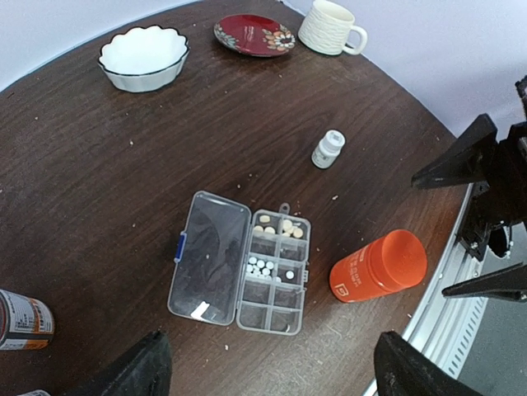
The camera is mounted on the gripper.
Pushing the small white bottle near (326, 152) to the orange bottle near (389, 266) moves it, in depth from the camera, closer
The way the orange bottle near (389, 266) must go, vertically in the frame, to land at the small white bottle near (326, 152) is up.
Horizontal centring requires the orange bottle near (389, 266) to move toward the left.
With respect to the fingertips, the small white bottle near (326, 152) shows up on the right side of the frame.
